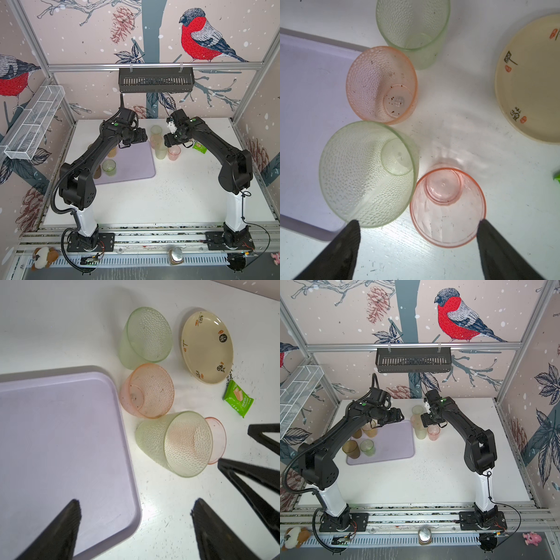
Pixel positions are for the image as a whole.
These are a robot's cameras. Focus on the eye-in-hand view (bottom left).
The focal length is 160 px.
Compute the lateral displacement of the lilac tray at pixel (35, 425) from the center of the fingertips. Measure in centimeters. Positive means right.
-14.6
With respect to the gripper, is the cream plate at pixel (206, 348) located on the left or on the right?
right
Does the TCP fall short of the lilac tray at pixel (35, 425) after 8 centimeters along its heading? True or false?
true
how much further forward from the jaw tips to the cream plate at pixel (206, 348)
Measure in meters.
0.328
